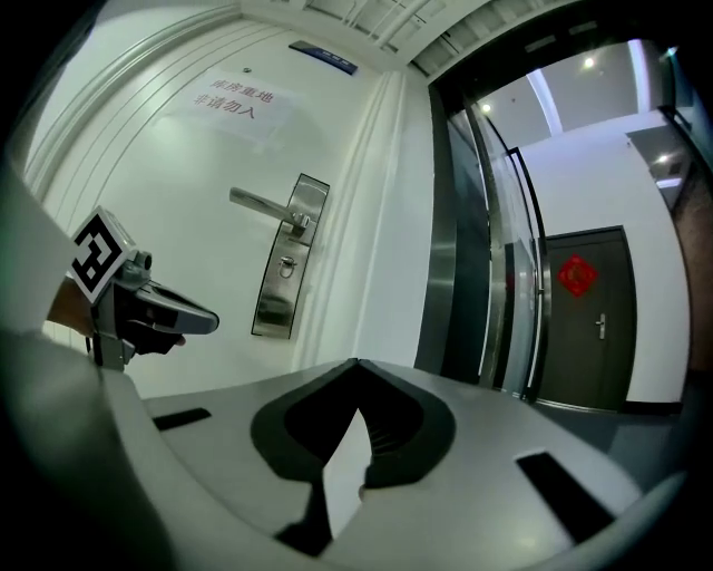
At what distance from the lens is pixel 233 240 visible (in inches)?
9.96

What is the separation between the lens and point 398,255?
37.9cm

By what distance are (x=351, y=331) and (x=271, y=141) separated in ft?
1.429

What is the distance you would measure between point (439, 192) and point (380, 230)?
302 mm

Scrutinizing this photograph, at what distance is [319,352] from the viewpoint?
280mm

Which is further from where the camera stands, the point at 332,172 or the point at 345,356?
the point at 332,172

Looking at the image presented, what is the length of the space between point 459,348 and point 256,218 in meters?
0.529

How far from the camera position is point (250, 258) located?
267 millimetres

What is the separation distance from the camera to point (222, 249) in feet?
0.796

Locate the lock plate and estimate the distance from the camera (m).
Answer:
[274,313], 0.276 m

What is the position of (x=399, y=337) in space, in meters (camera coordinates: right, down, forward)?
(0.093, 0.131, 0.370)

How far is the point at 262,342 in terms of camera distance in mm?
266

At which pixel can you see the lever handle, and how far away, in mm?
(263, 202), 218 mm

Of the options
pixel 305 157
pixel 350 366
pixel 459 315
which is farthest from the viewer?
pixel 459 315

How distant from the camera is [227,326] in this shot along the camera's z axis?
0.240 meters

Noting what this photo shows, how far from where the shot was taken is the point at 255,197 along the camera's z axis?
21.2cm

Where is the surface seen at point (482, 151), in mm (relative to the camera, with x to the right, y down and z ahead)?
(399, -416, 387)

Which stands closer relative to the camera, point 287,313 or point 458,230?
point 287,313

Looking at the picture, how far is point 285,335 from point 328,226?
0.220 meters
